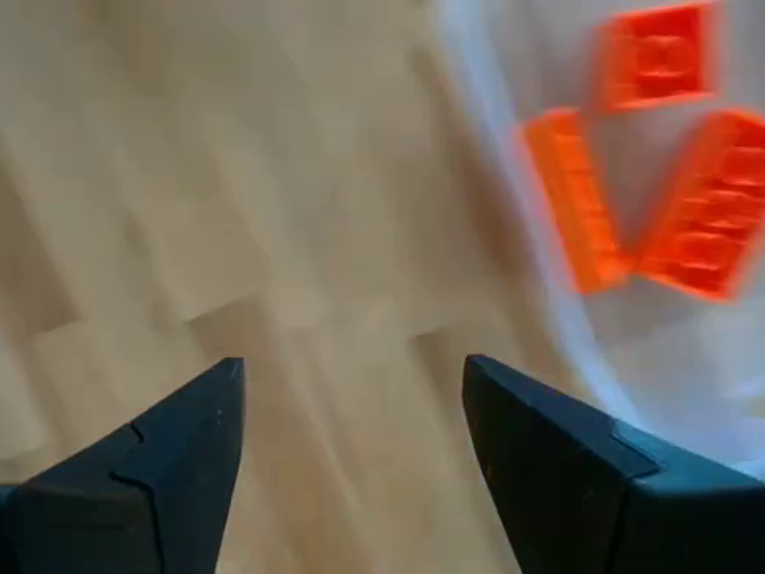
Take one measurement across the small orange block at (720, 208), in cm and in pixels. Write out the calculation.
Actual size ≈ 6.5 cm
Edges: (683, 289), (762, 118)
Apparent size = √((762 − 683)² + (289 − 118)²) = 188 px
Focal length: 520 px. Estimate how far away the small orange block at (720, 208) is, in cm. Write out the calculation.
Distance from the camera = focal length × actual size / apparent size = 520 × 6.5 / 188 = 18.0 cm
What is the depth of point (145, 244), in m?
0.231
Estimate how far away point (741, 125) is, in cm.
18.4
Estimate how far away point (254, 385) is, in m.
0.239
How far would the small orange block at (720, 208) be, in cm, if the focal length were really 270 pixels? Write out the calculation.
Distance from the camera = focal length × actual size / apparent size = 270 × 6.5 / 188 = 9.3 cm
